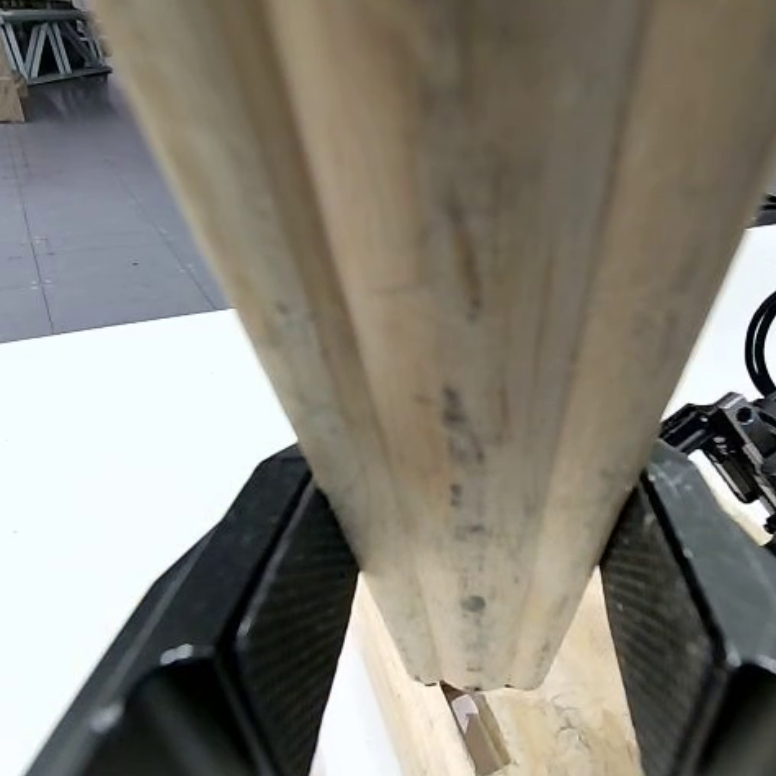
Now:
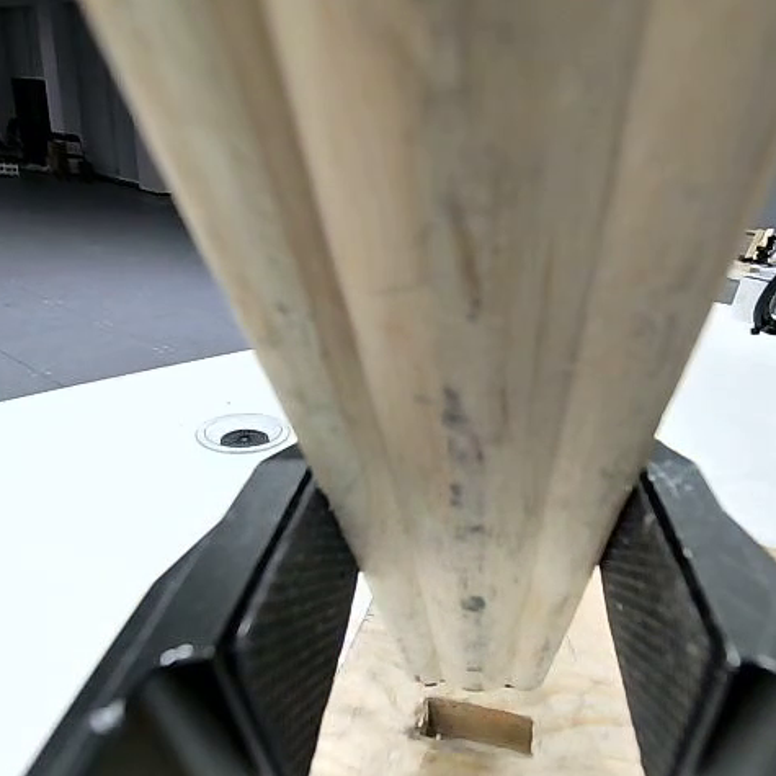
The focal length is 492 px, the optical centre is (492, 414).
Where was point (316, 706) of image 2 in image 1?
on the gripper
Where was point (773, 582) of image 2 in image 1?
on the gripper
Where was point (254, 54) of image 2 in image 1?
on the gripper
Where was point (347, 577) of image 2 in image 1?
on the gripper
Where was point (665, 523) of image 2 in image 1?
on the gripper
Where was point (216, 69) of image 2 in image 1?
on the gripper
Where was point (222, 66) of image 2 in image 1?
on the gripper
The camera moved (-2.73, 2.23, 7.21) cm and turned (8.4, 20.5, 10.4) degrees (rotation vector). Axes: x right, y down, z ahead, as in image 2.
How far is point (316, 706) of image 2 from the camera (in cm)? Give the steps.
In image 1: it moves with the camera, so can't triangulate
Depth: about 6.8 cm
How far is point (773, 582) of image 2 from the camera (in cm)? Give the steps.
In image 1: it moves with the camera, so can't triangulate
Depth: about 5.6 cm
